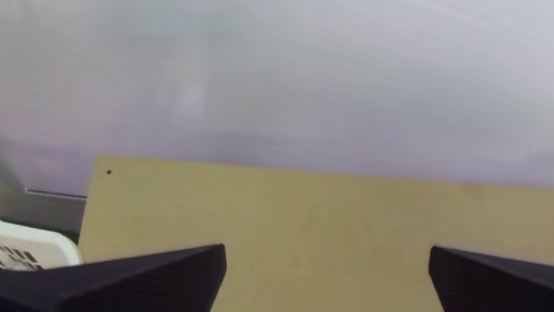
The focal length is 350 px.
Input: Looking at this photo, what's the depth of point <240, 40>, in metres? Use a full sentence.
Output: From the lens, point <240, 40> is about 0.452 m away.
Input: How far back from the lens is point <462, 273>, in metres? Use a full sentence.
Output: Measured from the camera, point <462, 273> is 0.078 m away.
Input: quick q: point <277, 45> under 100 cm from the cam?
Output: yes
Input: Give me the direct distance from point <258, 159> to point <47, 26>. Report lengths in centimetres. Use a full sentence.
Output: Measured in 3D, the distance from point <258, 159> to point <47, 26> is 44.9 cm.
